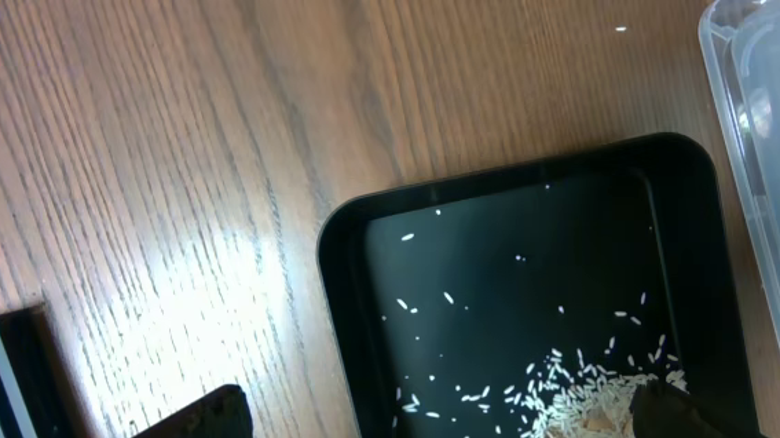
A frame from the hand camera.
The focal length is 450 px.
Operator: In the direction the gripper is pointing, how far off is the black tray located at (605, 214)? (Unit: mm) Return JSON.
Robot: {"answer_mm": 158}
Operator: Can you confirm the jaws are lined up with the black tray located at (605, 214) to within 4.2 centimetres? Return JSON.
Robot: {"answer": false}
